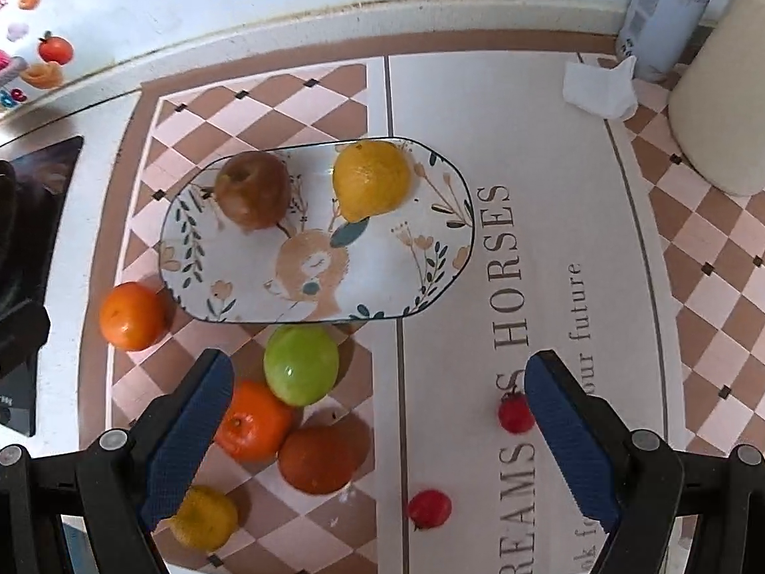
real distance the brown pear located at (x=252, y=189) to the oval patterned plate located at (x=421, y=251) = 14.5 cm
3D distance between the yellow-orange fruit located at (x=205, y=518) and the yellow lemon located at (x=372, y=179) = 29.4 cm
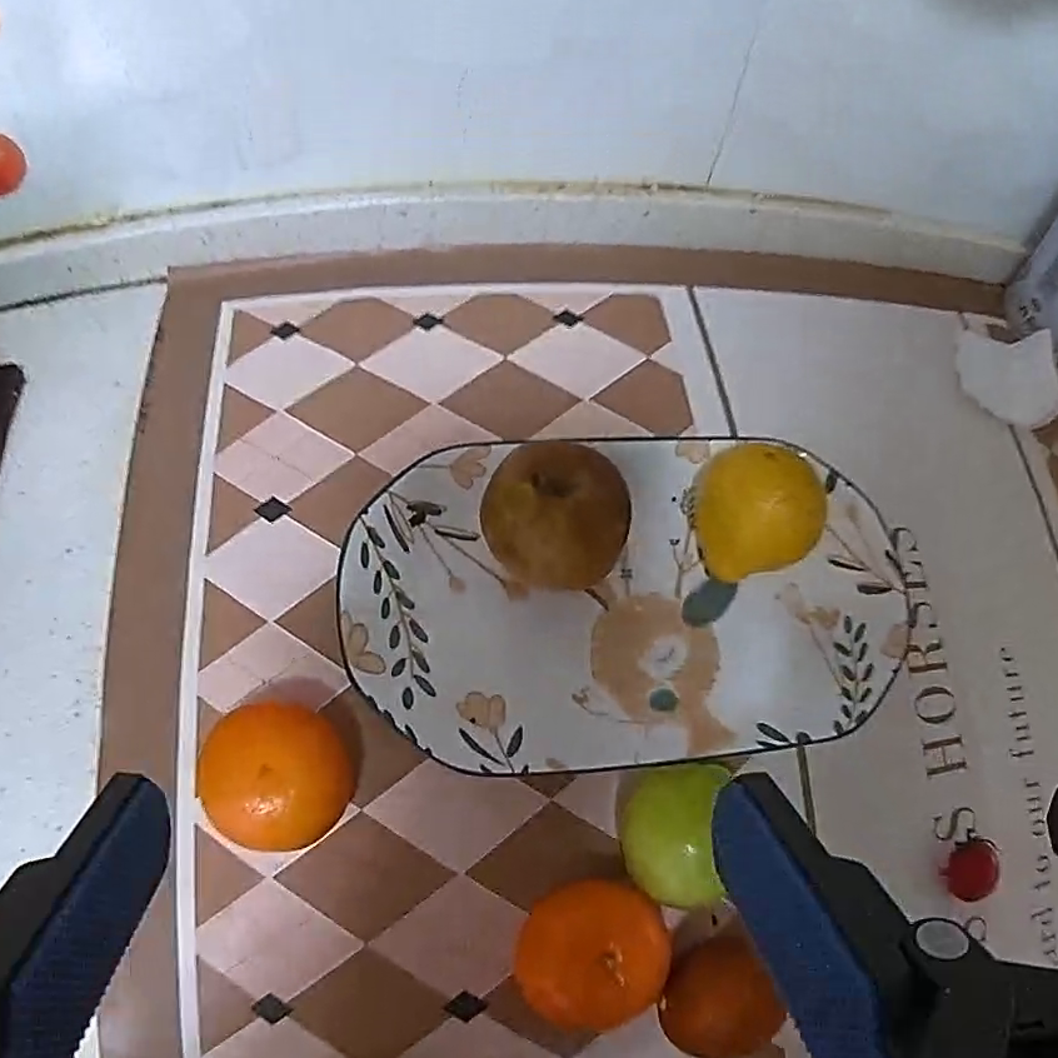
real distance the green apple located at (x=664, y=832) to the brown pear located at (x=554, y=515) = 13.6 cm
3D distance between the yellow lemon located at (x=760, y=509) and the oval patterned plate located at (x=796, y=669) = 8.5 cm
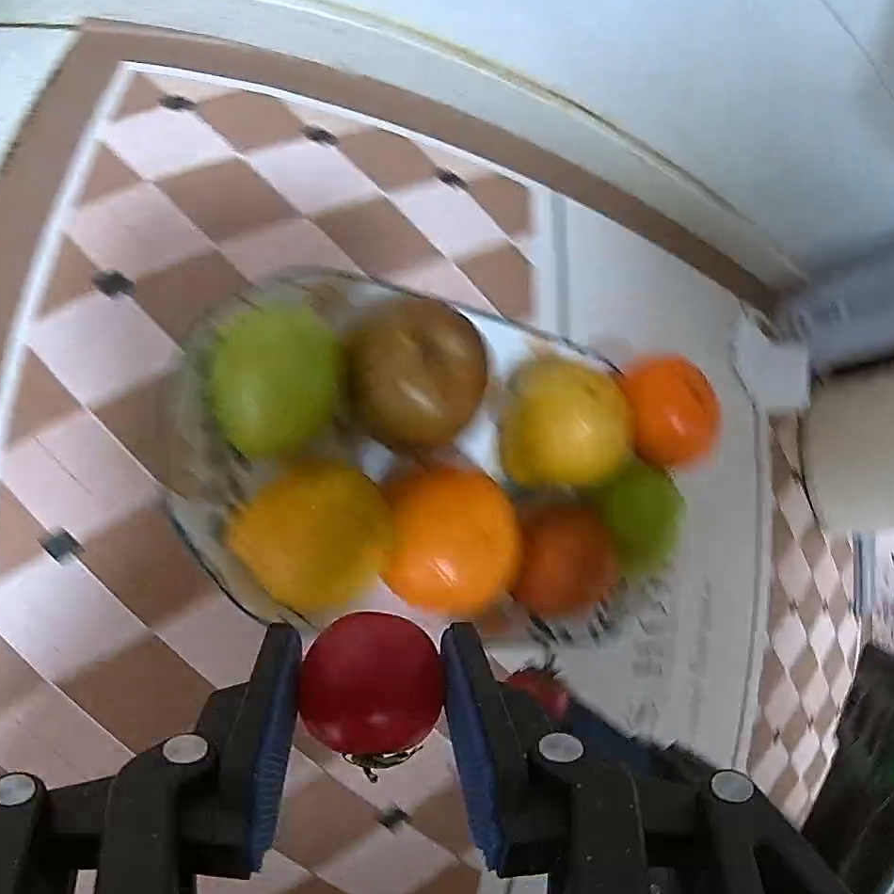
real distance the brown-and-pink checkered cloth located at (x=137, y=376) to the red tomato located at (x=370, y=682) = 19.3 cm
